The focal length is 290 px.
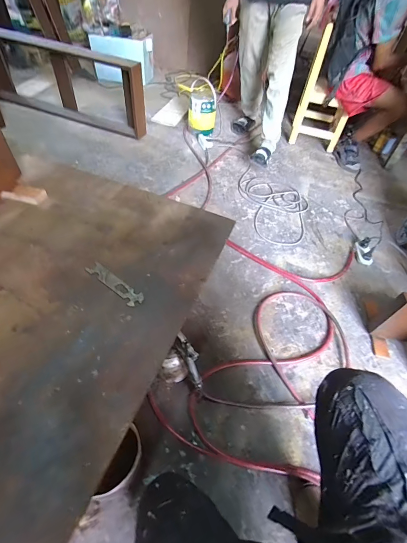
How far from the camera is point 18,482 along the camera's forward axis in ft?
1.19

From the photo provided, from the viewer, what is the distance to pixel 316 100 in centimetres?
172.5

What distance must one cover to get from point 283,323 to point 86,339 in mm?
737

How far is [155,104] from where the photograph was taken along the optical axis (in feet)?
7.06

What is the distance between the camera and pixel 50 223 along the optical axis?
65.8 centimetres

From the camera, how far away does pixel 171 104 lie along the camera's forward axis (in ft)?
7.08

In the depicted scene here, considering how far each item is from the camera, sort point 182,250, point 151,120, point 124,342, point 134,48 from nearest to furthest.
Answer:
point 124,342 < point 182,250 < point 151,120 < point 134,48

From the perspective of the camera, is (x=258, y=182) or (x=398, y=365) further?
(x=258, y=182)

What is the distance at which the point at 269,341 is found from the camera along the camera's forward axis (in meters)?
0.98

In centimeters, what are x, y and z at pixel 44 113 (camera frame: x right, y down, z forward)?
(-100.6, -100.0, 185.4)

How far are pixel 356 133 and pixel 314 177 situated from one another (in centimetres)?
40.7

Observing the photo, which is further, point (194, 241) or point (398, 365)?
point (398, 365)

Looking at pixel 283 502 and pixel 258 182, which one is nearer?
pixel 283 502

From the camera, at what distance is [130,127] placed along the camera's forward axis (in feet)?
6.01

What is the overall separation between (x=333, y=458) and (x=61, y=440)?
1.320ft

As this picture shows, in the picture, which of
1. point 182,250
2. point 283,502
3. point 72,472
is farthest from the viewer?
point 283,502

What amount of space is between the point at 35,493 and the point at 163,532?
29.0 centimetres

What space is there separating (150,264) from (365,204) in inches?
56.20

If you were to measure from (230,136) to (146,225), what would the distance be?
58.02 inches

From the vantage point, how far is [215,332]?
3.257 ft

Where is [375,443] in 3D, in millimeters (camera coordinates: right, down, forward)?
(242, 243, 414)

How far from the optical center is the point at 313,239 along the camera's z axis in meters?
1.36

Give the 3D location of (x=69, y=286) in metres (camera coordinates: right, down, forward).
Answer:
(-0.251, 0.029, 0.551)
